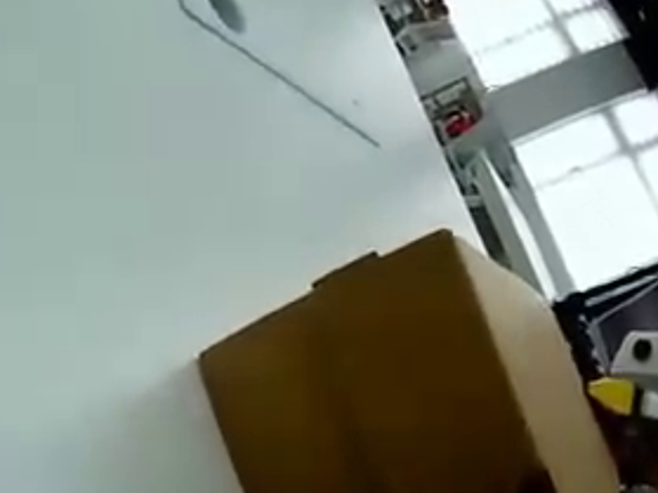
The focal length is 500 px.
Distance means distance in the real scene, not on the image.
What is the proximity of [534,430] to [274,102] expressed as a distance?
0.827ft

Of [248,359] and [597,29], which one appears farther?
[597,29]

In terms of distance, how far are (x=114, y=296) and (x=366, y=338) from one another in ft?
0.25

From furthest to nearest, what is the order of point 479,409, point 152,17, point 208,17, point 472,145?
point 472,145 → point 208,17 → point 152,17 → point 479,409

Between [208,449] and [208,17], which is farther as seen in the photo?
[208,17]

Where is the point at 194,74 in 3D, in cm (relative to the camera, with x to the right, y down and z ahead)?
(-6.9, -8.3, 22.6)

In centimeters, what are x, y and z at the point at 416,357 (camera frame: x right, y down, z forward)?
(2.0, 2.5, 11.1)

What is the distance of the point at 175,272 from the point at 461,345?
0.10m

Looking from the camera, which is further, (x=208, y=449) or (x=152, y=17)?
(x=152, y=17)

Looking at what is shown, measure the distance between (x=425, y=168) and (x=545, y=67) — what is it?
191.95 inches

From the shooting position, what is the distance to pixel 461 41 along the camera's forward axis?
16.245ft

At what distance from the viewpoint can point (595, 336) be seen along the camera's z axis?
0.85 metres

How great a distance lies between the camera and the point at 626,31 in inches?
172.00

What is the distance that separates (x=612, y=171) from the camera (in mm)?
4369

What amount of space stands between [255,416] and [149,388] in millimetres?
32

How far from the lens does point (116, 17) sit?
0.18 metres

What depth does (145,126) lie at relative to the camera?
180 mm

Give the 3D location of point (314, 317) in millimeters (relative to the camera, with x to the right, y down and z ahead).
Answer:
(-4, 18, 127)

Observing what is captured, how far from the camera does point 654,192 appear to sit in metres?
4.17

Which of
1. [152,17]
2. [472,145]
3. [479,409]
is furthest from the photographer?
[472,145]

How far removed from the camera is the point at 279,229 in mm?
241

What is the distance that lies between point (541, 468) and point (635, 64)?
561.3 cm

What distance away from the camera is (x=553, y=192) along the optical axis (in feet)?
15.07
